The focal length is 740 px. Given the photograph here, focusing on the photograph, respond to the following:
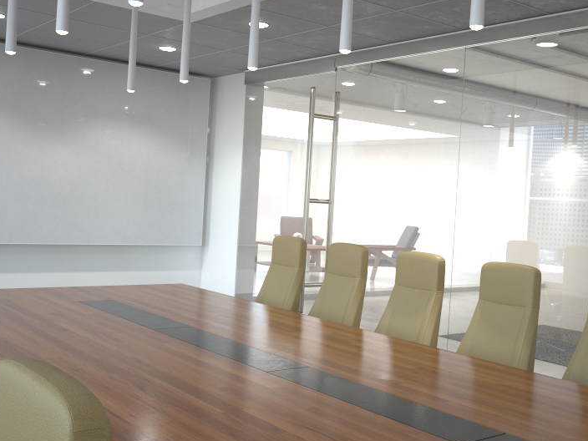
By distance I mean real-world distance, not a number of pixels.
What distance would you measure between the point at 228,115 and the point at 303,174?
2.12m

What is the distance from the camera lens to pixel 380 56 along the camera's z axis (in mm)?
8212

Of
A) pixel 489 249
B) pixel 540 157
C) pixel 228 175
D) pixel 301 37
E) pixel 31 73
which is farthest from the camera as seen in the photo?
pixel 228 175

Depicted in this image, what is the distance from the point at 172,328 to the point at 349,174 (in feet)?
14.5

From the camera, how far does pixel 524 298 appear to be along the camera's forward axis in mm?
4547

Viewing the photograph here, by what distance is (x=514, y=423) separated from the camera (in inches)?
114

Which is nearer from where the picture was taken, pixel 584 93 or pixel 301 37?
pixel 584 93

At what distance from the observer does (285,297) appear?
6.43 metres

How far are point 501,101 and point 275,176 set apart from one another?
3713 mm

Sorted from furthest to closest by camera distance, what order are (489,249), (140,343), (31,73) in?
(31,73) → (489,249) → (140,343)

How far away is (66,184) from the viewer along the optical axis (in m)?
9.86

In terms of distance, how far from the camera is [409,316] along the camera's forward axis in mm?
5255

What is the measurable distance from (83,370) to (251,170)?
6982 mm

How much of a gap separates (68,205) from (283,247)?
14.4 feet

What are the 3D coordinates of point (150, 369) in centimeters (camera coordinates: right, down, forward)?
(-67, 70, 353)

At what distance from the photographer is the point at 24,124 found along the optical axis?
951 cm

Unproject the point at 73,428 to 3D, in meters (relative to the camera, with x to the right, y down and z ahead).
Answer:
(-0.33, 0.31, 1.14)

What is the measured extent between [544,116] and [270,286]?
2884 millimetres

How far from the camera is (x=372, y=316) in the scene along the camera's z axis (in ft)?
27.0

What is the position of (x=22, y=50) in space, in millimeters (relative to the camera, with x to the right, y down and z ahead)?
(-3387, -2123, 9447)

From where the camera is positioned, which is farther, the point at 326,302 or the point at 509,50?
the point at 509,50

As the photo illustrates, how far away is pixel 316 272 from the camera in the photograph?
9.08 metres

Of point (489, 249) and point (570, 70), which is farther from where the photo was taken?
point (489, 249)
